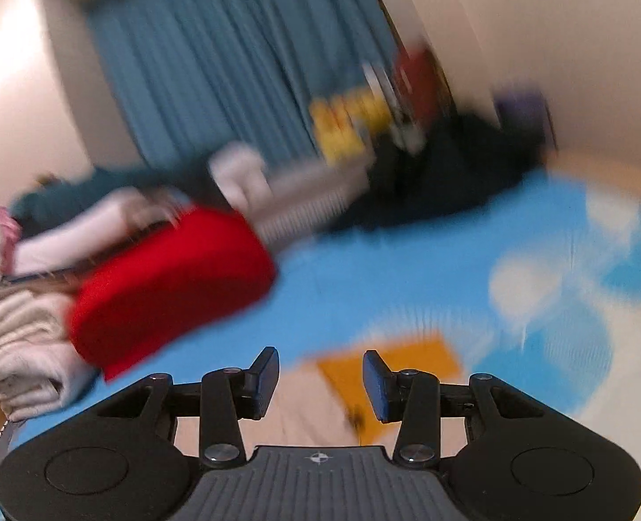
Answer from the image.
Which would the camera see as farther away: the point at <325, 297> or the point at <380, 184>? Reply in plain English.
Answer: The point at <380, 184>, I'd say.
Which would the camera see as farther away: the point at <287, 345> or the point at <370, 46>? Reply in plain English.
Answer: The point at <370, 46>, I'd say.
Does the point at <81, 204> fall at a range of less than 190 centimetres from the camera? (yes/no)
Answer: yes
Please report the distance between the lens and the point at <461, 194>. Reply in plain English.
Answer: Estimated at 71.2 centimetres.
